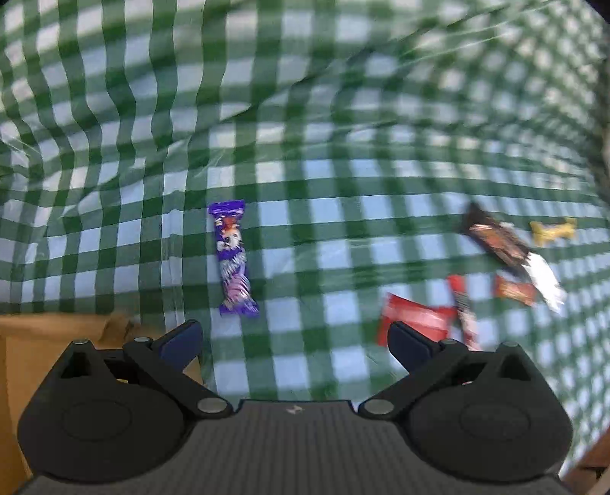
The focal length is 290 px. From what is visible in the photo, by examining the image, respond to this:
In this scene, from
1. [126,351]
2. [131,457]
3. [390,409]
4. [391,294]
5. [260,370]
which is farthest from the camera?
[391,294]

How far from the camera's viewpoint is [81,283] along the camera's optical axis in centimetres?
26.7

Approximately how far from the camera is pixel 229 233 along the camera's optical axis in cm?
27.7

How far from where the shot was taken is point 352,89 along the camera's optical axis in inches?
11.67

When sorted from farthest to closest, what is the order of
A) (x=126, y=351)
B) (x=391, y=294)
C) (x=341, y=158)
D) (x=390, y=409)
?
1. (x=341, y=158)
2. (x=391, y=294)
3. (x=126, y=351)
4. (x=390, y=409)

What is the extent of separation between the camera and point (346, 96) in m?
0.304

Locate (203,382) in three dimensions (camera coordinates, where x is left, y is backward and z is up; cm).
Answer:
(9.2, -24.9, -12.7)

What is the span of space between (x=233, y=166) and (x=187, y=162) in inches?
2.31

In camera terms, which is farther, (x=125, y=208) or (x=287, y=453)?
(x=125, y=208)

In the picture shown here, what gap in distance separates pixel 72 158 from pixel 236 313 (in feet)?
1.096

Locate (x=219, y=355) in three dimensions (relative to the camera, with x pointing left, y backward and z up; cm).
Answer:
(7.7, -25.9, -9.9)

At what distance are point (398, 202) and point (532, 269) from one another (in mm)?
222

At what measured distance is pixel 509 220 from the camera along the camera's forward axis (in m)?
0.328

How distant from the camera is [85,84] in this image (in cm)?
21.8

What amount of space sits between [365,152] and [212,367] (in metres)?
0.310

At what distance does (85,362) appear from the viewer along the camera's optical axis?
0.236 ft

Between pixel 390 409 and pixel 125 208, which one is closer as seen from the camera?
pixel 390 409

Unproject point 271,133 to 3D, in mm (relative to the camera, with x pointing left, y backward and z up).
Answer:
(32, -323, 147)

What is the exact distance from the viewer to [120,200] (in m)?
0.303

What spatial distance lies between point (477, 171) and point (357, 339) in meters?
0.311

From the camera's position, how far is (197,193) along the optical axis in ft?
1.035

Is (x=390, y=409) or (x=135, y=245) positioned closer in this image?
(x=390, y=409)

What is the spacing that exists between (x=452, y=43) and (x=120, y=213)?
47.0cm
